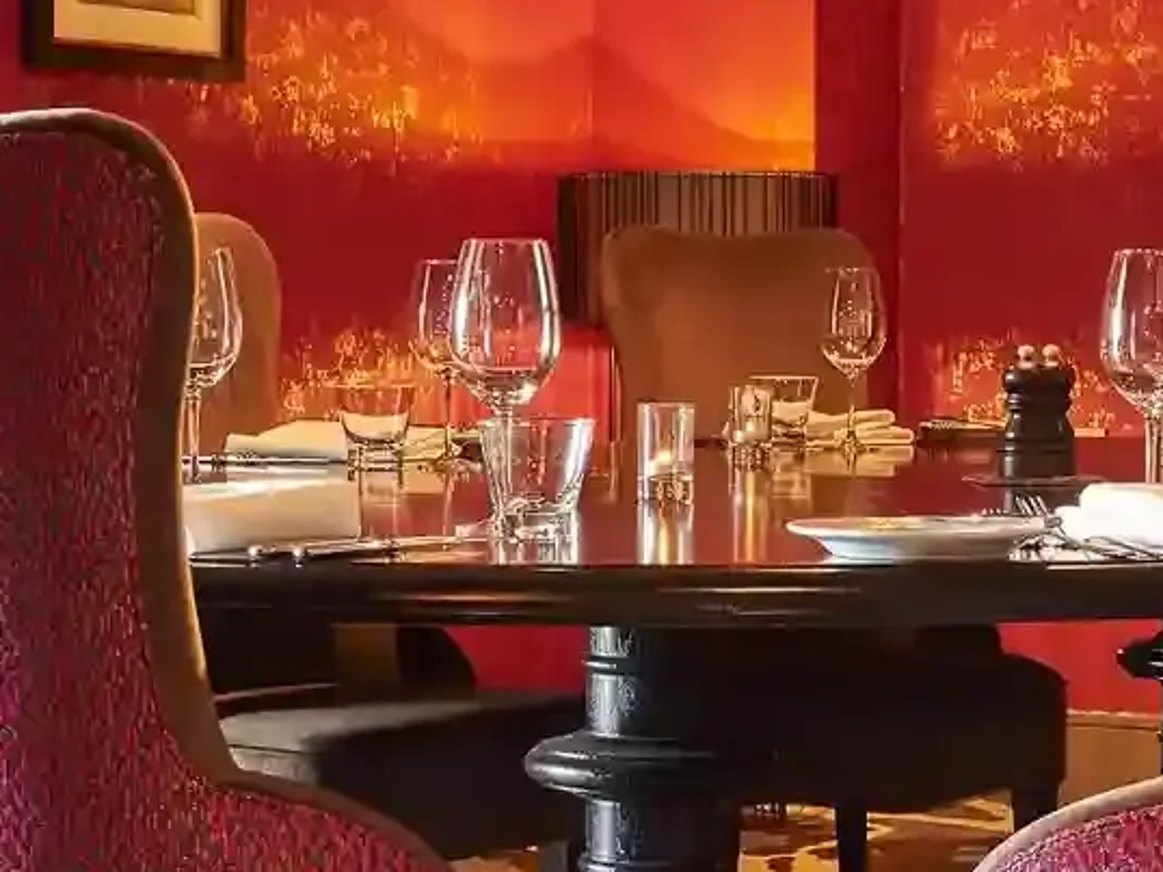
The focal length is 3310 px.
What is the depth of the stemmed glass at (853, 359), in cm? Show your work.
Opposite edges: (876, 268), (848, 449)
Physical size ≈ 19.6 cm
Apparent size = √((876 − 848)² + (449 − 268)²) = 183 px
Depth = focal length × physical size ÷ apparent size = 3310 × 19.6 ÷ 183 = 354.5 cm
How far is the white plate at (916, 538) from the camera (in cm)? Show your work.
Opposite edges: (789, 532), (1044, 526)
Physical size ≈ 18.0 cm
Apparent size = √((1044 − 789)² + (532 − 526)²) = 255 px
Depth = focal length × physical size ÷ apparent size = 3310 × 18.0 ÷ 255 = 233.6 cm
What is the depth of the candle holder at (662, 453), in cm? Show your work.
Opposite edges: (665, 402), (665, 506)
Physical size ≈ 9.4 cm
Apparent size = 506 − 402 = 104 px
Depth = focal length × physical size ÷ apparent size = 3310 × 9.4 ÷ 104 = 299.2 cm
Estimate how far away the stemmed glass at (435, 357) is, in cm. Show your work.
Opposite edges: (447, 258), (443, 451)
Physical size ≈ 17.2 cm
Apparent size = √((447 − 443)² + (451 − 258)²) = 193 px
Depth = focal length × physical size ÷ apparent size = 3310 × 17.2 ÷ 193 = 295.0 cm
